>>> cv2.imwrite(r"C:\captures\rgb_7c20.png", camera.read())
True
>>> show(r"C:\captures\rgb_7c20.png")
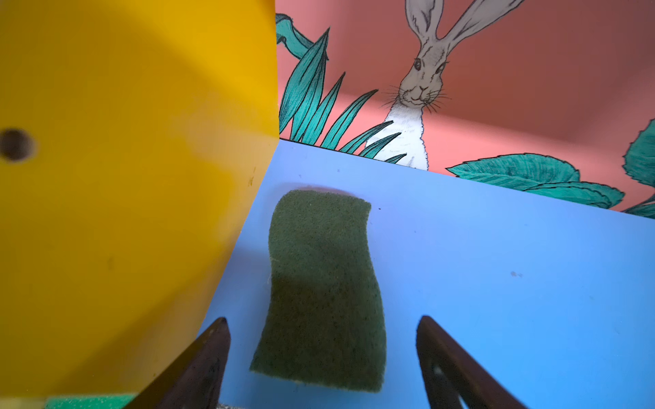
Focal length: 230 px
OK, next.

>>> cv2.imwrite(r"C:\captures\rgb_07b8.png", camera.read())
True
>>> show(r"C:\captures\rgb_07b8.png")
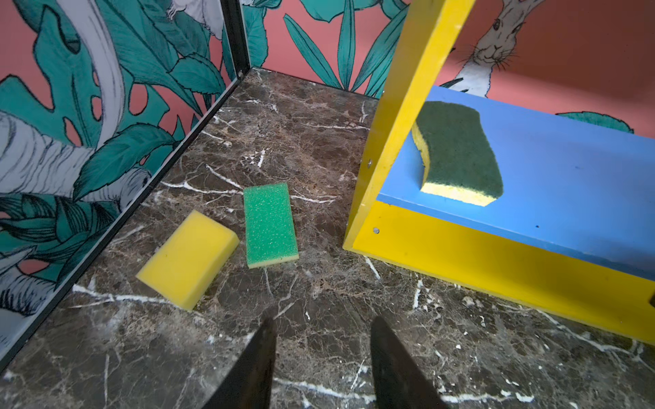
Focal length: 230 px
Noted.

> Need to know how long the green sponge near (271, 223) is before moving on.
11.5 cm end to end.
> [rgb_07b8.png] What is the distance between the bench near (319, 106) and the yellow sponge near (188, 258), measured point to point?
roughly 38.0 cm
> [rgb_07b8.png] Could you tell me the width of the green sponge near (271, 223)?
roughly 6.7 cm
